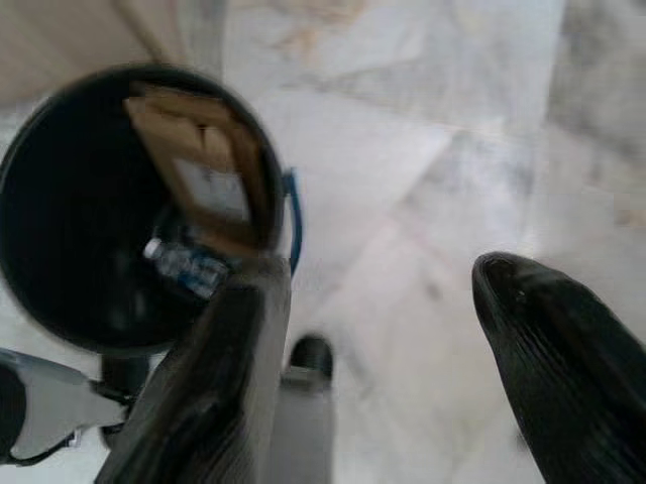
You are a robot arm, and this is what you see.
estimated depth of point (428, 421) (centimeters)	63.2
estimated depth of point (591, 335) (centimeters)	6.1
estimated depth of point (276, 337) (centimeters)	7.8
